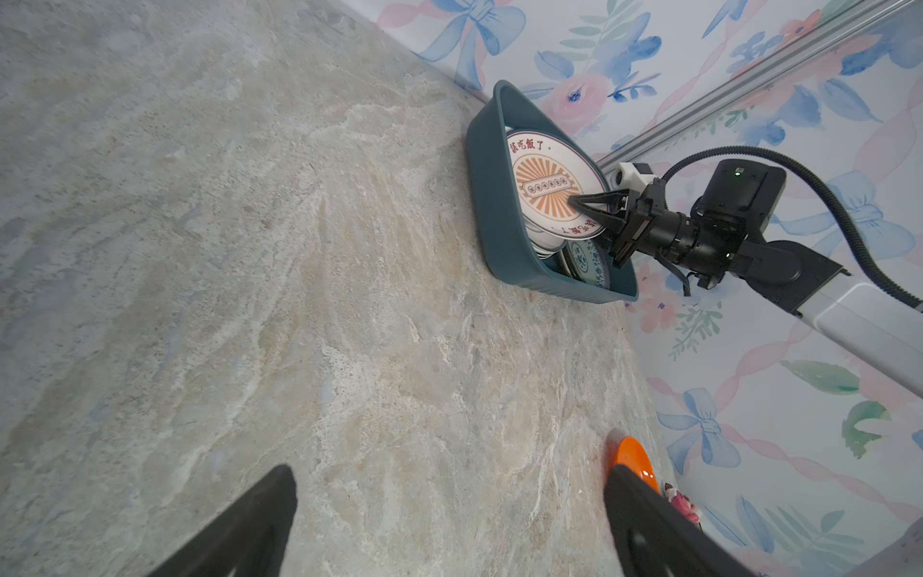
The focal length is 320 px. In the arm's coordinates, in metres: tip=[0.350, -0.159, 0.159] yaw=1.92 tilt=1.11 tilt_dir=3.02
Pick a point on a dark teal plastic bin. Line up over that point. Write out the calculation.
Dark teal plastic bin: at (514, 263)
Spot straight below the gripper: (290, 469)
Gap right in the picture ≈ 0.182 m
Gap up in the picture ≈ 0.186 m
Picture right, in the arm's axes = (cos(yaw), sin(yaw)) = (cos(1.92), sin(1.92)) = (-0.342, 0.940)
Picture up, in the arm's axes = (-sin(yaw), cos(yaw)) = (-0.940, -0.342)
Move = gap right × picture right + gap up × picture up = 0.182 × (-0.342, 0.940) + 0.186 × (-0.940, -0.342) = (-0.237, 0.107) m
New position = tip + move = (0.350, -0.159) + (-0.237, 0.107) = (0.113, -0.052) m
Length of the move = √((-0.237)² + 0.107²) = 0.260 m
Lined up to begin with (within 0.02 m)? 0.260 ≥ 0.02, so no
